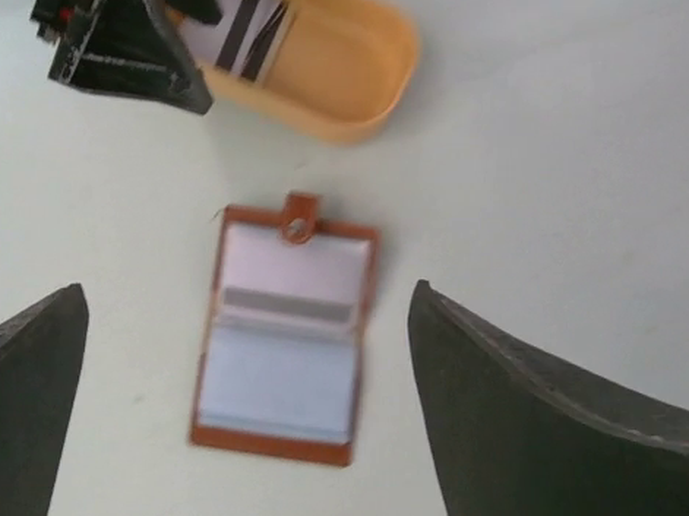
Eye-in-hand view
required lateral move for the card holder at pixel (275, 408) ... right
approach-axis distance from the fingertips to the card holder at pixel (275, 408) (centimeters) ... 8
